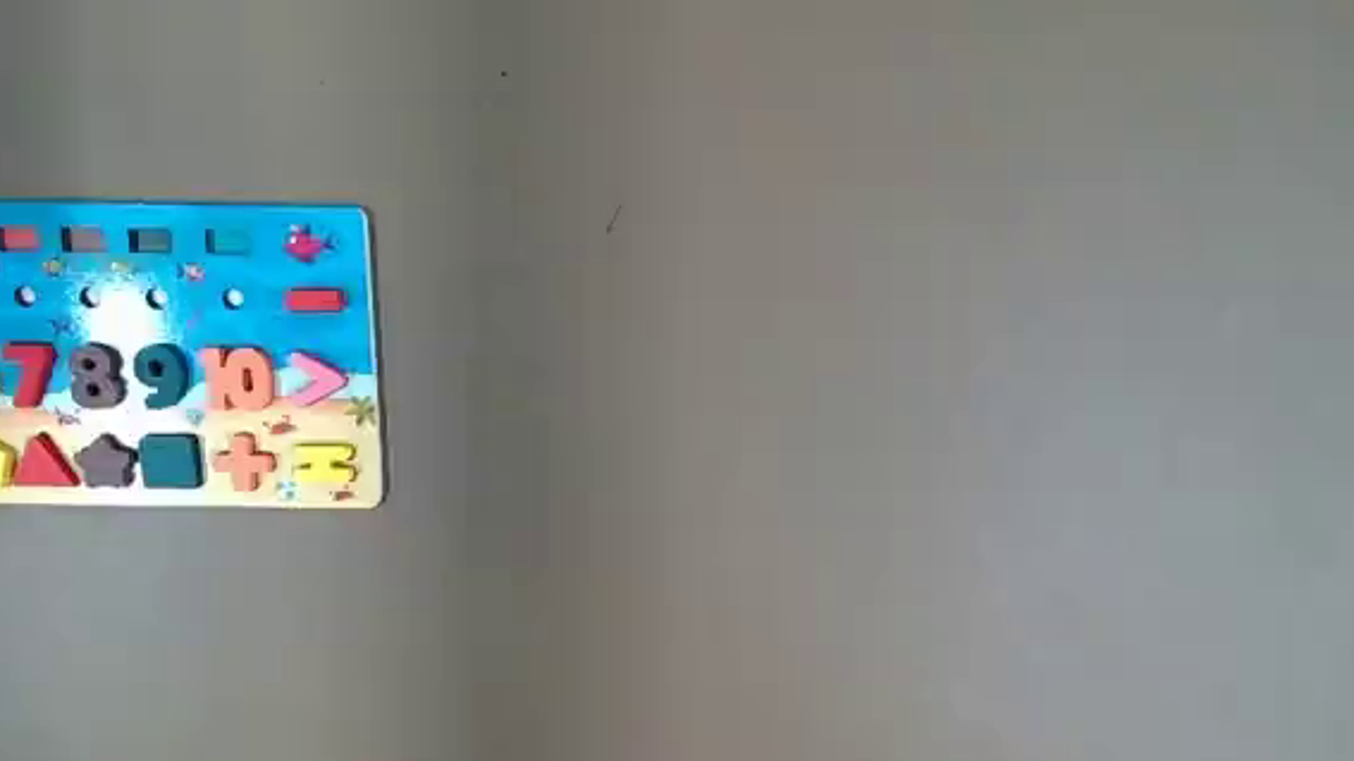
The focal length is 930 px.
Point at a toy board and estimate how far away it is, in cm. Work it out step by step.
Position in the image: (142, 351)
Edges: (161, 203), (161, 504)
Span in pixels = 504 − 203 = 301 px
Physical span ≈ 17.8 cm
Distance = focal length × physical span / span in pixels = 930 × 17.8 / 301 = 55.0 cm
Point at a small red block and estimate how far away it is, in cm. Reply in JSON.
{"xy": [46, 471], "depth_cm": 55.3}
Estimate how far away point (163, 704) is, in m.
0.59
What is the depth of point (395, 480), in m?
0.56
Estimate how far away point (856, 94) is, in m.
0.51
